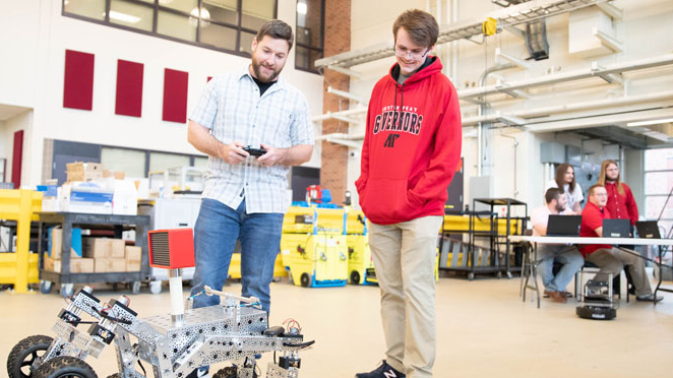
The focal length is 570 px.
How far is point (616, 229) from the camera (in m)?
4.94
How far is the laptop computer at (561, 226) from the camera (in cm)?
506.6
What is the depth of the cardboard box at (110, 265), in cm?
515.2
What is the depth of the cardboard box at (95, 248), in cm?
513.3
